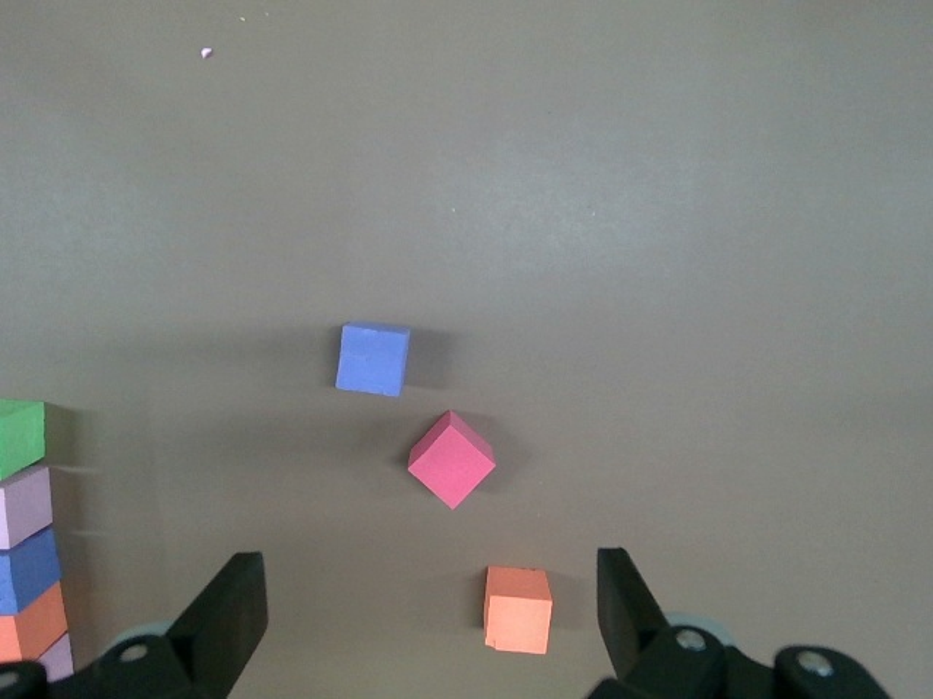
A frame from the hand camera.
Q: How wide does the orange block at (516, 615) measure (cm)?
A: roughly 6.5 cm
